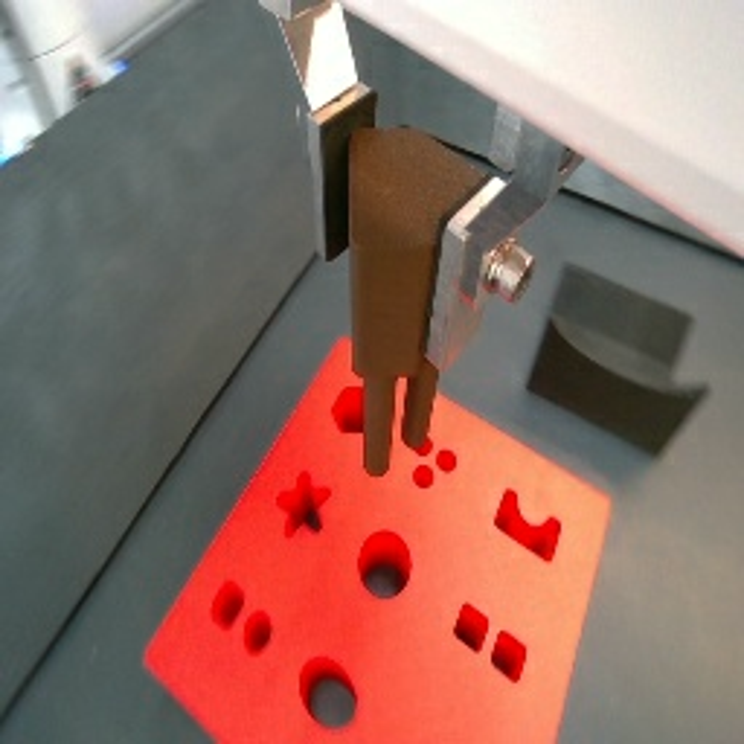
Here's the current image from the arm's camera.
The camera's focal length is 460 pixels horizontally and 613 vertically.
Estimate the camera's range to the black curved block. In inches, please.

Around 17.0 in

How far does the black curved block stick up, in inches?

Around 2.5 in

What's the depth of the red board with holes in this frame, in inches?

Around 11.5 in

